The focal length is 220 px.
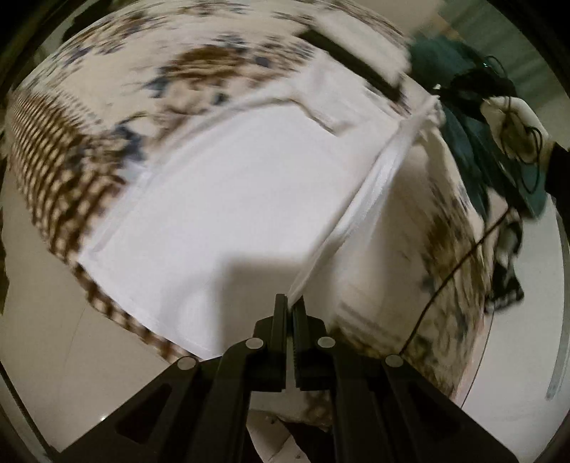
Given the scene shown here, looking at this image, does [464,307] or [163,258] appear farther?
[464,307]

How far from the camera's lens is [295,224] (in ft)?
0.833

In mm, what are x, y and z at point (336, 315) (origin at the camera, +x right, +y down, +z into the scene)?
(60, 91, 244)

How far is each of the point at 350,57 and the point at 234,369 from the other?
57.4 centimetres

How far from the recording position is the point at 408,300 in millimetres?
288

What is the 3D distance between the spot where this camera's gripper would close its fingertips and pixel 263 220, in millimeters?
128

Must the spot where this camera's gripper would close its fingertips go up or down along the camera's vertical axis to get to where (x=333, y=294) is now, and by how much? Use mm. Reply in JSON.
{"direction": "down", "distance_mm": 30}

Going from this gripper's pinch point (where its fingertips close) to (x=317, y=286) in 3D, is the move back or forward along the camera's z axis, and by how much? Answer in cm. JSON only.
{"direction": "forward", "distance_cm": 11.3}

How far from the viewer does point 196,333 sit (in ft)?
0.651

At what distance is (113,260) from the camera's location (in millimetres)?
182

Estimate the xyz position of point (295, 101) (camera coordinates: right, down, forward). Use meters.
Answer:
(0.015, -0.221, 0.300)

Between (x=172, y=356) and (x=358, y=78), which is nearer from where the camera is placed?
(x=172, y=356)

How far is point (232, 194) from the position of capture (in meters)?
0.237

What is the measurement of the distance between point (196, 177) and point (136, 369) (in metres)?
0.232

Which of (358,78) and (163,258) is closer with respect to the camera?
(163,258)

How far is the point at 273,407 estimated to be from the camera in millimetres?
200

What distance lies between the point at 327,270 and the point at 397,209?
0.168 metres

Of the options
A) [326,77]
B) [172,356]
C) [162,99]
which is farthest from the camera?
[326,77]

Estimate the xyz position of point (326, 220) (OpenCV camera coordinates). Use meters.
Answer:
(0.051, -0.024, 0.269)

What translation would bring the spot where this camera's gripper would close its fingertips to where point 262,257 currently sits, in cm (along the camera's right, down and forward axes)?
(-2.5, -1.5, 10.4)

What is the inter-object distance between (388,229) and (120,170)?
0.374 metres

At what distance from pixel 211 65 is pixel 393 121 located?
1.242ft

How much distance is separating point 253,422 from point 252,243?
0.221 m

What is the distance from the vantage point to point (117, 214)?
0.190m

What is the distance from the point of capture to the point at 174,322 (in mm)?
194

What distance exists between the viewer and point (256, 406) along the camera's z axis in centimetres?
19.6

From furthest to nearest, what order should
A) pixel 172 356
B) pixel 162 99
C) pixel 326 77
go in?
pixel 326 77 > pixel 162 99 > pixel 172 356
